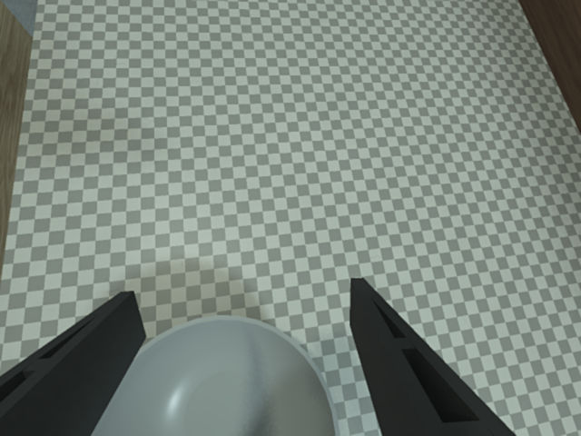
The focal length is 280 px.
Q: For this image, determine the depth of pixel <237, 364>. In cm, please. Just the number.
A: 22.9
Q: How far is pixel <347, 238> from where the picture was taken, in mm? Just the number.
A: 277
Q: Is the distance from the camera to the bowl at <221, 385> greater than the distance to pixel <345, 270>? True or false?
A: false
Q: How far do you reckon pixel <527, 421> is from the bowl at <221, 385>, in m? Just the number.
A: 0.277
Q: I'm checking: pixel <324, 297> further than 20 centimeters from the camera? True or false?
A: true
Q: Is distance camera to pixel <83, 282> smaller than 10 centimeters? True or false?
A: false
